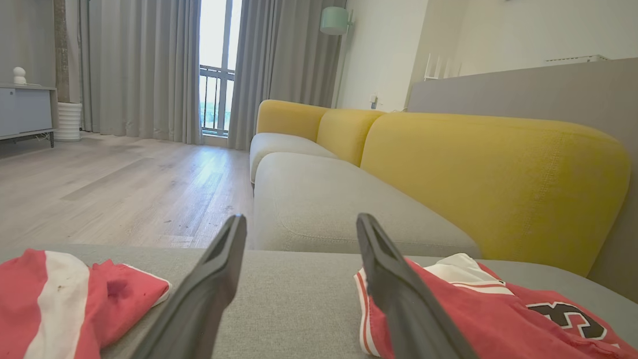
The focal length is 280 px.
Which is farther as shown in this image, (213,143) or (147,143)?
(213,143)

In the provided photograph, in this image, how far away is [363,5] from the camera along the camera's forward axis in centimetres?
297.1

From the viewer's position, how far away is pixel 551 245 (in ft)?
2.368

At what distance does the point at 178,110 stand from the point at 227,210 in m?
2.378

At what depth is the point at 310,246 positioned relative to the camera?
24.66 inches

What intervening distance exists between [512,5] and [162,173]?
7.812ft

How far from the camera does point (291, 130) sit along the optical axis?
281.9 cm

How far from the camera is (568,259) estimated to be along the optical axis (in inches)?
29.43

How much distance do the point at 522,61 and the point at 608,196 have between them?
995 mm

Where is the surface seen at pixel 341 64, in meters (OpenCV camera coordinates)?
(0.257, -1.365, 3.484)

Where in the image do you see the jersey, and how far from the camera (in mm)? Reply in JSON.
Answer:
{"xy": [508, 326], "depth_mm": 279}

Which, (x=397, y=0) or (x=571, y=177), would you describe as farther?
(x=397, y=0)

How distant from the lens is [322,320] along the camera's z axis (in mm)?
290

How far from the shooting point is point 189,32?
3208 mm

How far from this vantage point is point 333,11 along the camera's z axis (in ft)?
9.772

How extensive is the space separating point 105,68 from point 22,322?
151.99 inches

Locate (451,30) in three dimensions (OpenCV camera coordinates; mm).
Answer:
(837, -948, 1900)
